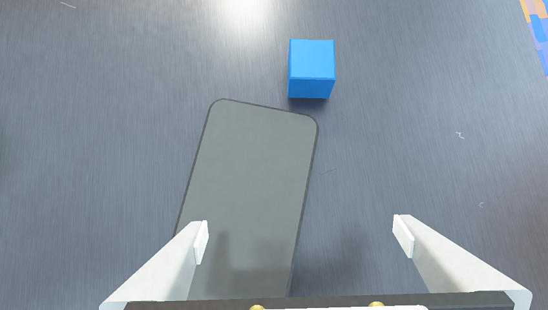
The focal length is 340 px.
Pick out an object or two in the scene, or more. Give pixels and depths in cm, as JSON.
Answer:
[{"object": "phone", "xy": [249, 198], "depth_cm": 20.6}, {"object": "block", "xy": [311, 68], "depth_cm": 20.8}]

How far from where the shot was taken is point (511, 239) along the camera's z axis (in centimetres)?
20.8

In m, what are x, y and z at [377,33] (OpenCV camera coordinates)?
(0.074, -0.087, 0.246)

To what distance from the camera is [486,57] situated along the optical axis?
0.793 feet

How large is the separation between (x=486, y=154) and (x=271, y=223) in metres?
0.146

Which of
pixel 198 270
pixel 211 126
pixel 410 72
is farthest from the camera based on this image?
pixel 410 72

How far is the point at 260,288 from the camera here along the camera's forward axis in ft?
0.630

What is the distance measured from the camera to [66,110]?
22.9 centimetres

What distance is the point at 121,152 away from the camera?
0.222 metres

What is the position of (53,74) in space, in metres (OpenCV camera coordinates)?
(-0.151, -0.055, 0.236)

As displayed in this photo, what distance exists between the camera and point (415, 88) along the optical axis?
0.771ft

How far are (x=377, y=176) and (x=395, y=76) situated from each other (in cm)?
7.3

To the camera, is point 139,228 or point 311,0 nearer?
point 139,228

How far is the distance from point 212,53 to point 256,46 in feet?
0.104

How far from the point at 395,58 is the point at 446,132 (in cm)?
6.2

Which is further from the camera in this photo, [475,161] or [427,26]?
[427,26]

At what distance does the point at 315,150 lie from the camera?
215 mm

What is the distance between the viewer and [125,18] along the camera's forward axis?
24.9 centimetres
